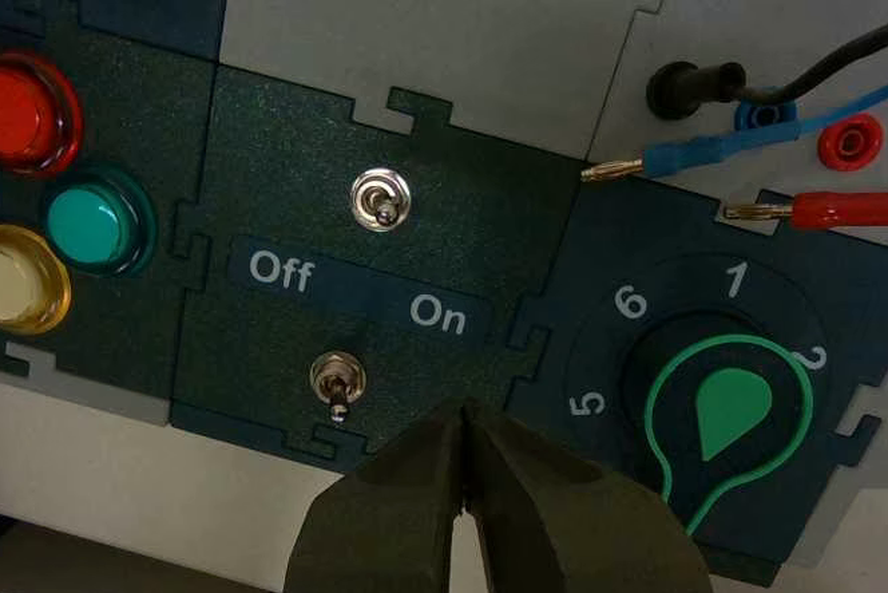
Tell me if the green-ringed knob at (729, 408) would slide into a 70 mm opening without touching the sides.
yes
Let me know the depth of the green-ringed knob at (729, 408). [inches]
Estimated at 5.5 in.
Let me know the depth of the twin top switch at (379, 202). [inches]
That's 6.0 in.
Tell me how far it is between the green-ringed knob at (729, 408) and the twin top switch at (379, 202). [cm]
I get 10.4 cm.
